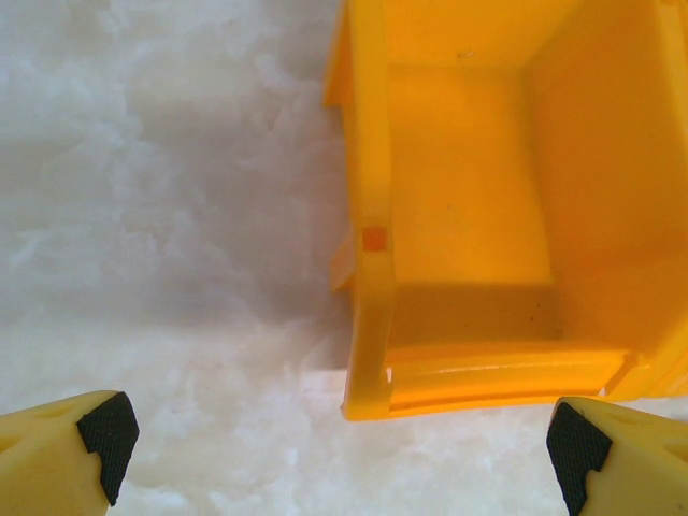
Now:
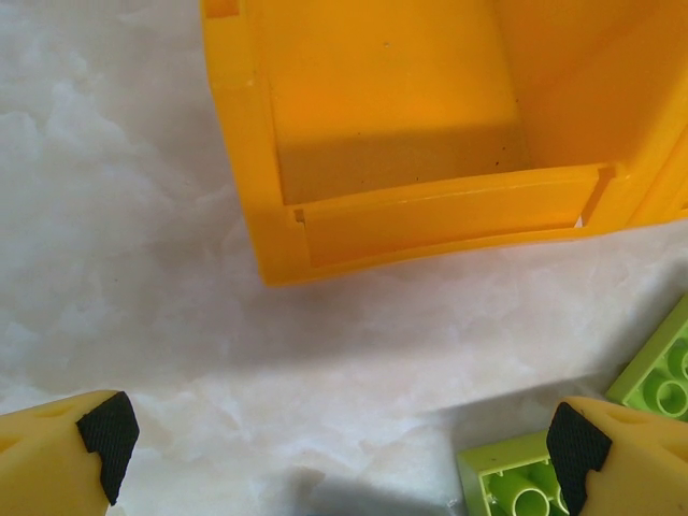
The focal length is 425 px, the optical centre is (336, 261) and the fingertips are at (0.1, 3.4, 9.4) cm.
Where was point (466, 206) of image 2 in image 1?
[517, 374]
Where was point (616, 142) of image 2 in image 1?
[637, 334]
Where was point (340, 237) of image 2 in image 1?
[417, 389]
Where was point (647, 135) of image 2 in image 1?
[664, 341]
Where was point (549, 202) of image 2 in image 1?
[581, 375]
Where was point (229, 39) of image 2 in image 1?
[378, 267]
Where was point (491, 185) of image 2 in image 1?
[540, 361]
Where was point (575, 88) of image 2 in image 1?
[605, 280]
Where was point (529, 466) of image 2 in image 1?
out of view
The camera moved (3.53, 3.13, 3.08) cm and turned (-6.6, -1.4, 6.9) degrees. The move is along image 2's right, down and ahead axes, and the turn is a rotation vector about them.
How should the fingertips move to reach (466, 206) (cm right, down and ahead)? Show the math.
Same point in image 1: (517, 374)
Lens distortion: small
Without the rotation = (517, 374) rotated by (6.6, 1.4, -6.9) degrees = (535, 301)
Shift in y = 301 - 206 = 95 px
Pixels from centre = 301 - 261 = 40 px
Depth = (focal length × move down - pixels from centre × move ahead) / shift = (425 × 3.13 - 40 × 3.08) / 95 = (1330.25 - 123.2) / 95 = 1207.05 / 95 = 12.7 cm
Right of the camera = (x - centre x) × depth / focal length = (466 - 336) × 12.7 / 425 = 3.9 cm
Down from the camera = (y - centre y) × depth / focal length = (206 - 261) × 12.7 / 425 = -1.6 cm
Offset = (right, down, depth) - fingertips = (3.9, -1.6, 12.7) - (0.1, 3.4, 9.4) = (3.8, -5.0, 3.3) cm
Between the fingers? no
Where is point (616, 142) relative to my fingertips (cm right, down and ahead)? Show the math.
Same point in image 1: (637, 334)
Lens distortion: small
Without the rotation = (637, 334) rotated by (6.6, 1.4, -6.9) degrees = (654, 248)
Shift in y = 248 - 142 = 106 px
Pixels from centre = 248 - 261 = -13 px
Depth = (focal length × move down - pixels from centre × move ahead) / shift = (425 × 3.13 - (-13) × 3.08) / 106 = (1330.25 - (-40.04)) / 106 = 1370.29 / 106 = 12.9 cm
Right of the camera = (x - centre x) × depth / focal length = (616 - 336) × 12.9 / 425 = 8.5 cm
Down from the camera = (y - centre y) × depth / focal length = (142 - 261) × 12.9 / 425 = -3.6 cm
Offset = (right, down, depth) - fingertips = (8.5, -3.6, 12.9) - (0.1, 3.4, 9.4) = (8.4, -7.0, 3.5) cm
Between the fingers? no
